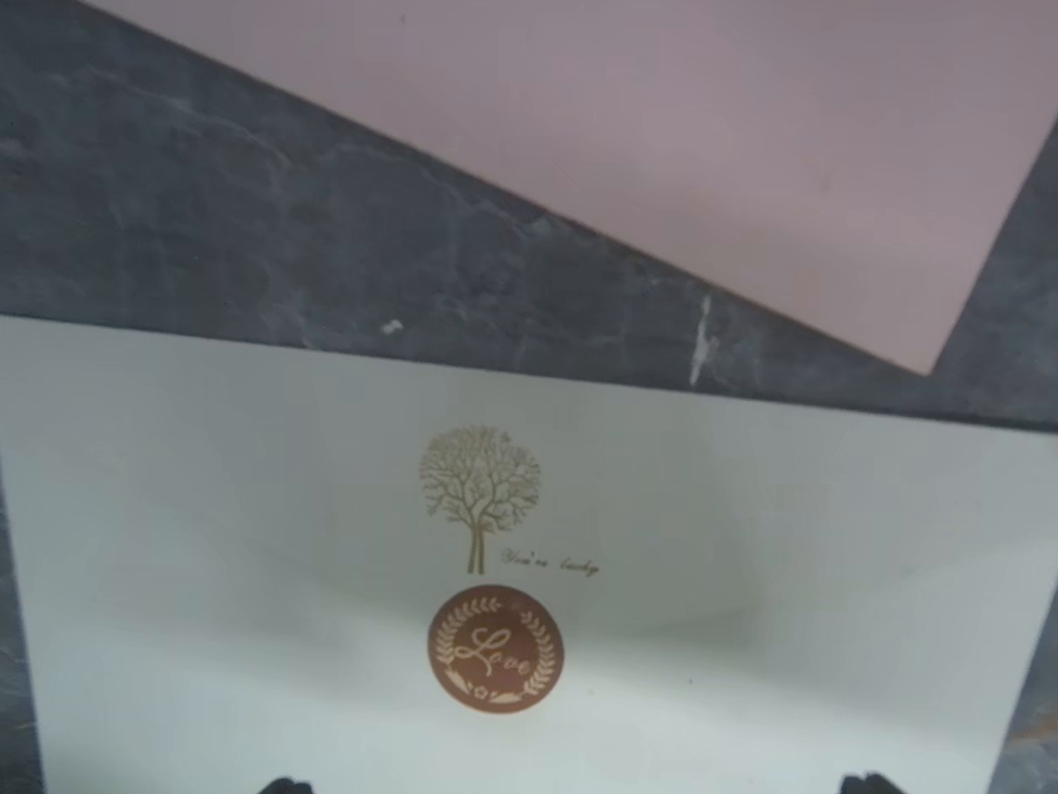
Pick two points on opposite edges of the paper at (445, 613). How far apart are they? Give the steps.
Real size ≈ 22.7 cm
Edge pixels: (16, 565), (1022, 678)
Size in the image = √((1022 − 16)² + (678 − 565)²) = 1012 px
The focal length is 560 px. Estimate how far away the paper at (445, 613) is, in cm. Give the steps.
Depth = focal length × real size ÷ size in the image = 560 × 22.7 ÷ 1012 = 12.6 cm
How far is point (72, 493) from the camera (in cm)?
12.4
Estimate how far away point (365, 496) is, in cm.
12.0
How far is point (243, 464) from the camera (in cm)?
12.0
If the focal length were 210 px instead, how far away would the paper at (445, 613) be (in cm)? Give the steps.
Depth = focal length × real size ÷ size in the image = 210 × 22.7 ÷ 1012 = 4.7 cm
